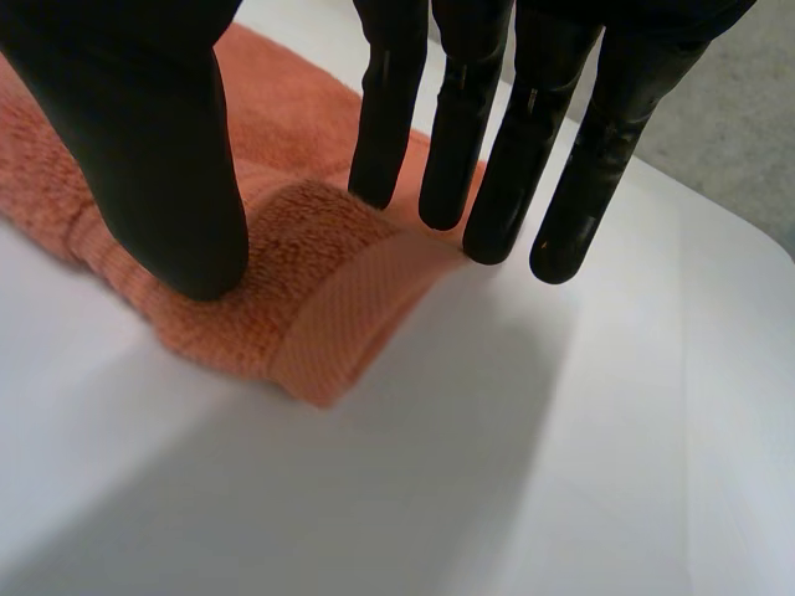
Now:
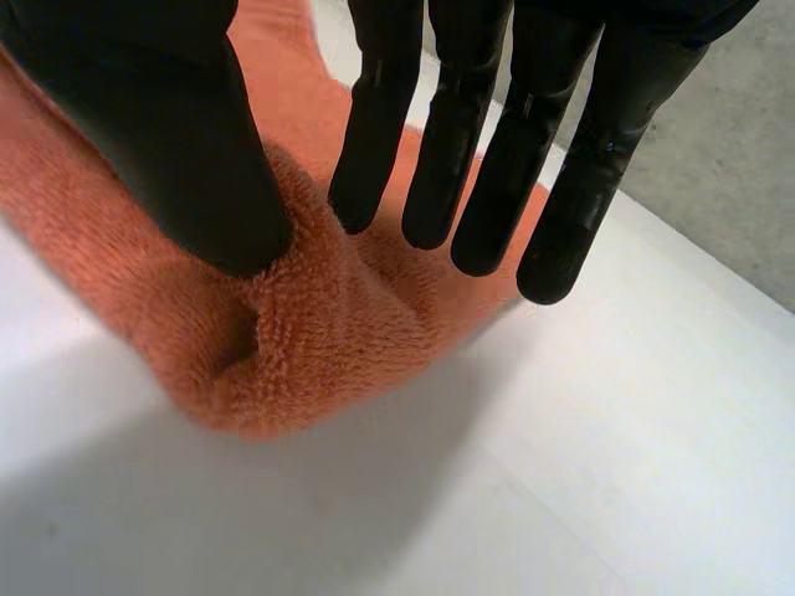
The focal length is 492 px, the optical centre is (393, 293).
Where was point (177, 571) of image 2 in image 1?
out of view
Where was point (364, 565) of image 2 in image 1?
out of view
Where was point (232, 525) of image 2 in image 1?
out of view
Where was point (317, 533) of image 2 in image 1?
out of view
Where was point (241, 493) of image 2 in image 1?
out of view
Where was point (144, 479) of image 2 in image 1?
out of view
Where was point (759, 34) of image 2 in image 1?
out of view
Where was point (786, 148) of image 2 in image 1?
out of view
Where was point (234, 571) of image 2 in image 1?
out of view
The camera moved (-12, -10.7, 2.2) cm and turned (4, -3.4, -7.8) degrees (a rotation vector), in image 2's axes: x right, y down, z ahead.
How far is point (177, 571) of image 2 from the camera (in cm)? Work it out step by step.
Same point in image 1: out of view, so can't triangulate
Estimated depth ≈ 9.8 cm
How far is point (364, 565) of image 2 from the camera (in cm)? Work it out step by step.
Same point in image 1: out of view, so can't triangulate
Estimated depth ≈ 11.2 cm
